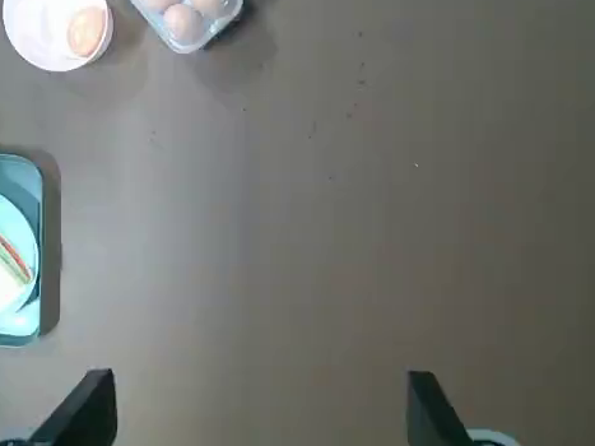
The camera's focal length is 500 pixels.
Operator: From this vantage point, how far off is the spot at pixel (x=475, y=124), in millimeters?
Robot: Maybe 587 millimetres.
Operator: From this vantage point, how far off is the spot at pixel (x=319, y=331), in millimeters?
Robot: Maybe 641 millimetres.
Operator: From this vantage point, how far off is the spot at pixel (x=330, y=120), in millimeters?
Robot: Maybe 590 millimetres.
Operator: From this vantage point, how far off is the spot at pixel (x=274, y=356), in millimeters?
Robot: Maybe 648 millimetres.
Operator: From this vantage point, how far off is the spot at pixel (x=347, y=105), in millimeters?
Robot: Maybe 586 millimetres.
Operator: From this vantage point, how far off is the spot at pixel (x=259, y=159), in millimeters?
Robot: Maybe 601 millimetres.
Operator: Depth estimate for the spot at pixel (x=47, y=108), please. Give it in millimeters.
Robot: 595 millimetres from the camera.
